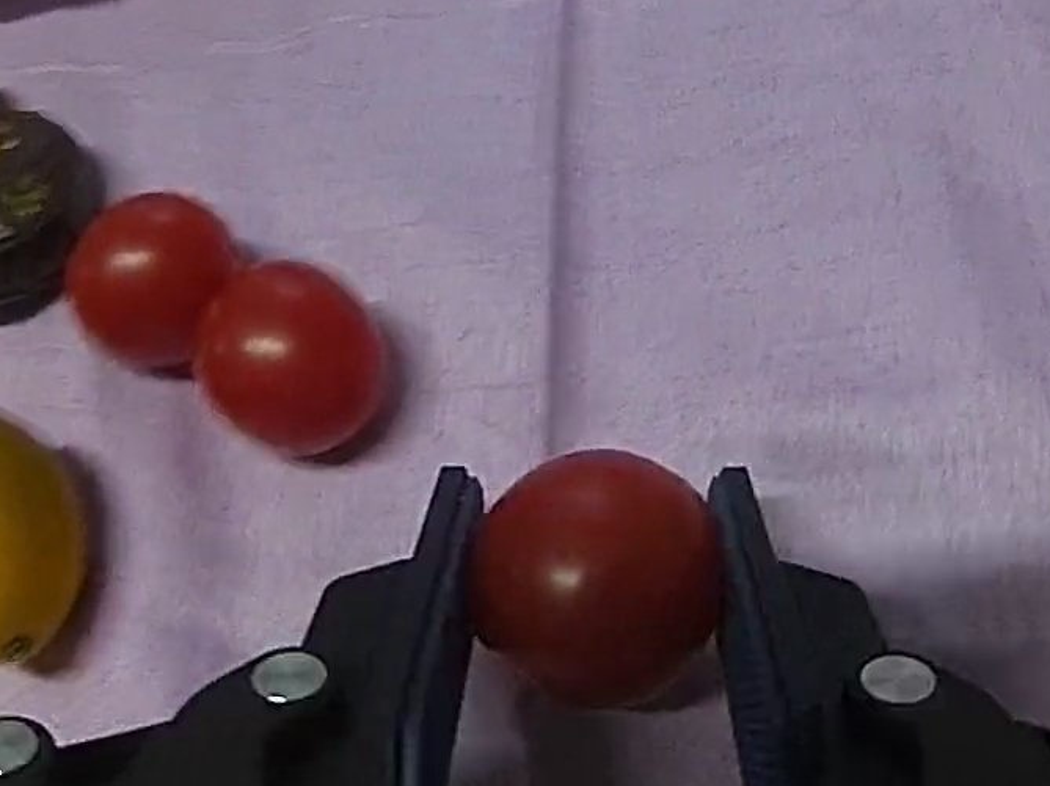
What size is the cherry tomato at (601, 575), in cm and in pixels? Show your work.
Real size ≈ 2.8 cm
Endpoints: (500, 497), (698, 650)
Size in the image = √((698 − 500)² + (650 − 497)²) = 250 px
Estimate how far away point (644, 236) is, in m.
0.160
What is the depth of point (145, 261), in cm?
14.0
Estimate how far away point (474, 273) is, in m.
0.159
